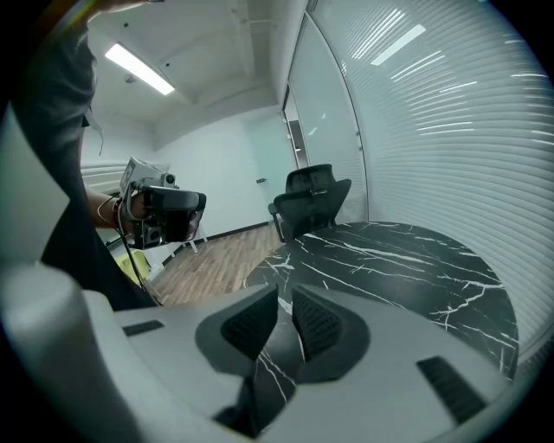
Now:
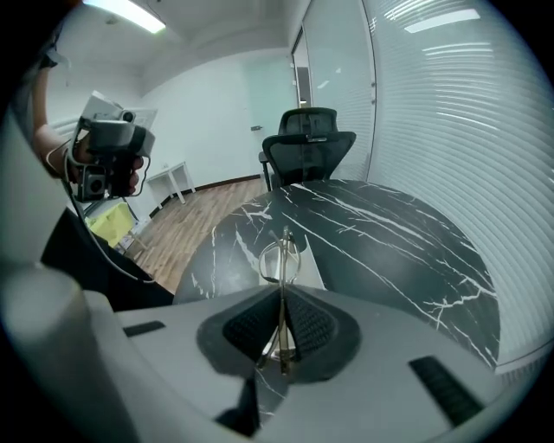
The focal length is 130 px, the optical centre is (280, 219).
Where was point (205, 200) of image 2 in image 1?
[218, 249]
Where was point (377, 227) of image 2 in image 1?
[383, 262]
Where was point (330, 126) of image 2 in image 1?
[328, 179]
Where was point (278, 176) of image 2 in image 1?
[288, 225]
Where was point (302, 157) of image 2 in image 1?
[308, 207]
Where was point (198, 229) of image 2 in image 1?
[213, 278]
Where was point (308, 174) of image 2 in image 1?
[315, 220]
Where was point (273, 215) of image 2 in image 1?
[295, 265]
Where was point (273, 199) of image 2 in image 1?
[291, 250]
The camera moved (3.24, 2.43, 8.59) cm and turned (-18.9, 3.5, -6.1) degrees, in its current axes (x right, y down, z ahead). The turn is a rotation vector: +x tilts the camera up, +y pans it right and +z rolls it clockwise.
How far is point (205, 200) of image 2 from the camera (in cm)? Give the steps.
In image 1: (218, 249)
Lens distortion: too large to triangulate
Depth ≈ 216.1 cm
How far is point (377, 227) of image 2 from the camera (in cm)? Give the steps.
In image 1: (383, 262)
Lens distortion: too large to triangulate
Depth ≈ 28.1 cm
